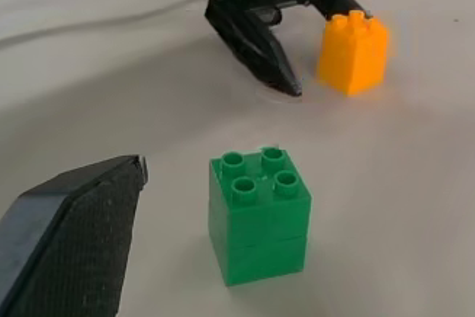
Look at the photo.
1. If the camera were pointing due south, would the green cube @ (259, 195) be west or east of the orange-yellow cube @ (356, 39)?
east
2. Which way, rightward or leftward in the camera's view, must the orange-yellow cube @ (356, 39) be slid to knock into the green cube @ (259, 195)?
leftward
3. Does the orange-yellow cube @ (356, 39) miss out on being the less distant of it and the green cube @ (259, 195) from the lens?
yes
